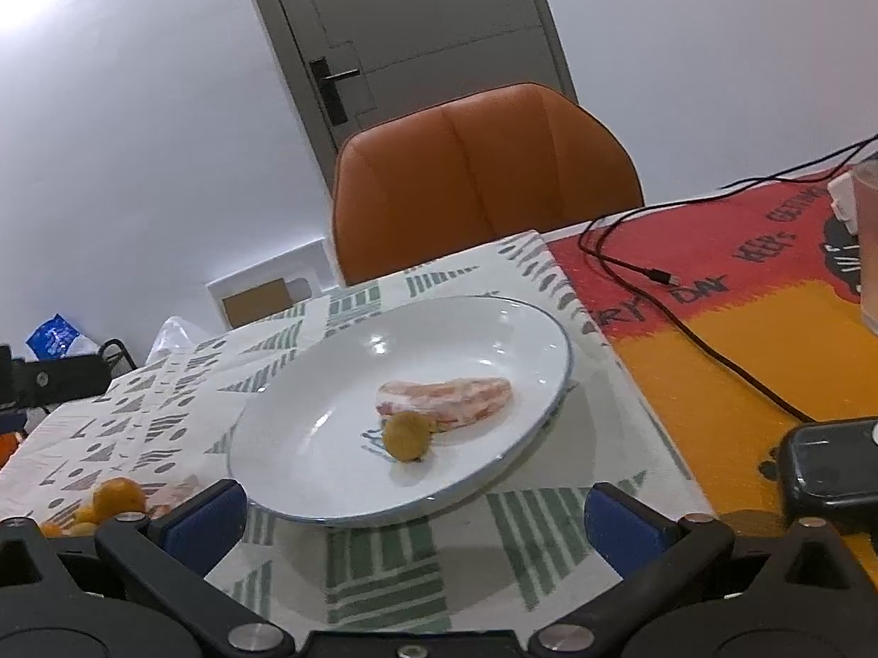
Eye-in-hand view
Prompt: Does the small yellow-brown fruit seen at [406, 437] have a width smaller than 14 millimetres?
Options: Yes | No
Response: No

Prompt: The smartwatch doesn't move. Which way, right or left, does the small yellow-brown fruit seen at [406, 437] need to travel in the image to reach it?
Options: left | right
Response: right

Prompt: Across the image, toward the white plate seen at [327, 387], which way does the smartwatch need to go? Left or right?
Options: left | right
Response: left

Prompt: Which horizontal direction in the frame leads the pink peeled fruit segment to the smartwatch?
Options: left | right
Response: right

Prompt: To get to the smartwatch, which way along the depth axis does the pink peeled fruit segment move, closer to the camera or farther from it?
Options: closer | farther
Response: closer

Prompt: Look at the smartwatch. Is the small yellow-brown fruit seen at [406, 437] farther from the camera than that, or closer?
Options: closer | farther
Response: farther

